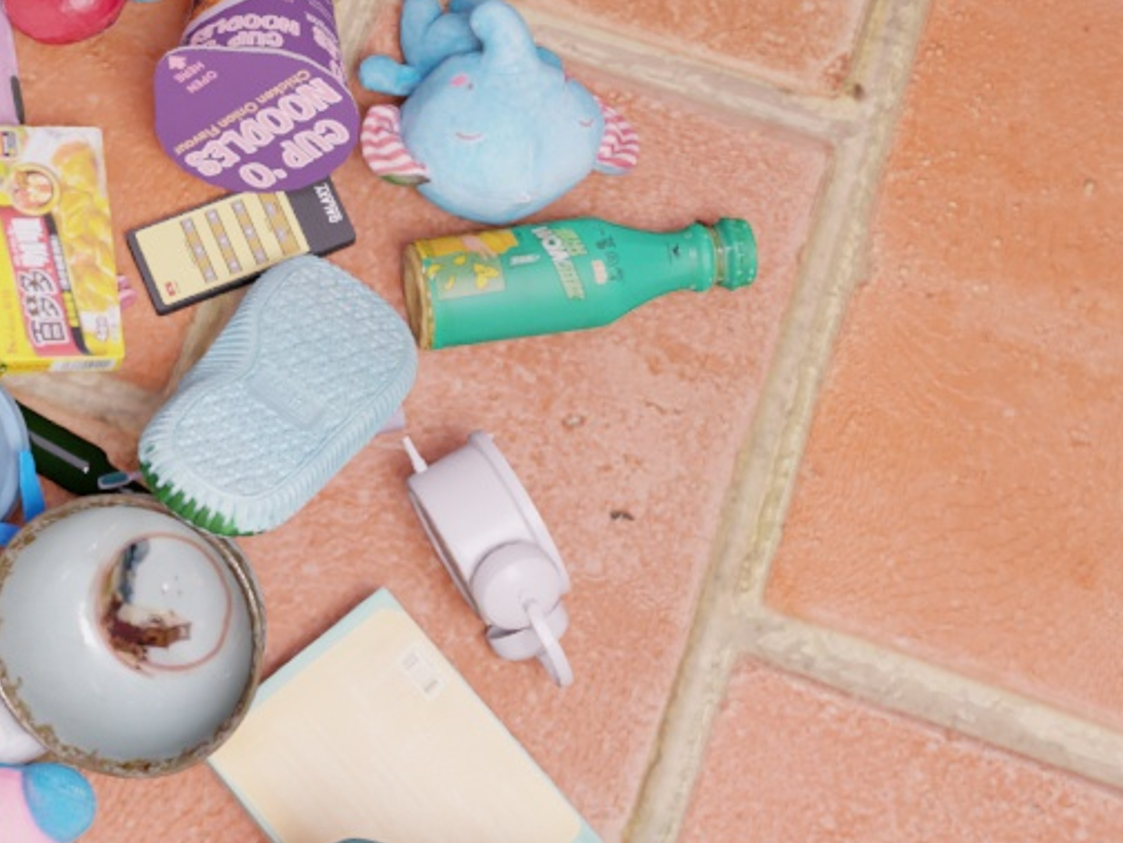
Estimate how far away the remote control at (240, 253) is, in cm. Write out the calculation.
Edge pixels: (140, 275), (340, 201)
True span across the line of sight ≈ 13.3 cm
Apparent span = sqrt((340 - 140)^2 + (275 - 201)^2) = 213 px
Focal length ≈ 2040 px
Distance = focal length * true span / apparent span = 2040 * 13.3 / 213 = 127.4 cm
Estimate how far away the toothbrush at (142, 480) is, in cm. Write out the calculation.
Edge pixels: (133, 484), (406, 414)
True span across the line of sight ≈ 16.6 cm
Apparent span = sqrt((406 - 133)^2 + (484 - 414)^2) = 282 px
Distance = focal length * true span / apparent span = 2040 * 16.6 / 282 = 120.1 cm
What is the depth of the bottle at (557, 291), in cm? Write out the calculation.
Edge pixels: (404, 296), (757, 251)
True span across the line of sight ≈ 21.5 cm
Apparent span = sqrt((757 - 404)^2 + (296 - 251)^2) = 356 px
Distance = focal length * true span / apparent span = 2040 * 21.5 / 356 = 123.2 cm
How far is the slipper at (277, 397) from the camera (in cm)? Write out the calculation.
Edge pixels: (371, 288), (195, 526)
True span across the line of sight ≈ 16.8 cm
Apparent span = sqrt((371 - 195)^2 + (526 - 288)^2) = 296 px
Distance = focal length * true span / apparent span = 2040 * 16.8 / 296 = 115.8 cm
